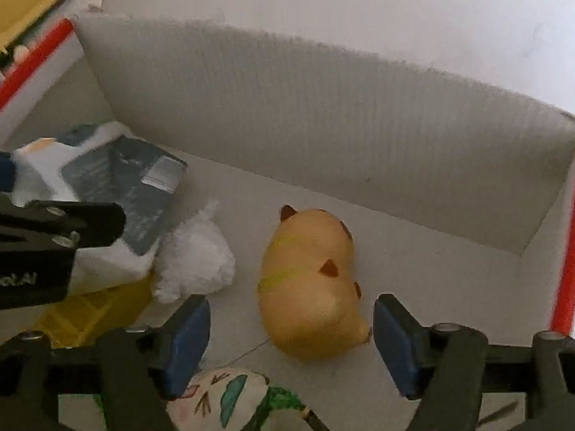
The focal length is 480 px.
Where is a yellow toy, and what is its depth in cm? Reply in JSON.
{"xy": [309, 294], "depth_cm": 19.7}
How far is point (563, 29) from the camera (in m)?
0.348
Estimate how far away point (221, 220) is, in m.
0.275
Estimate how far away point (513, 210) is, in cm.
20.5
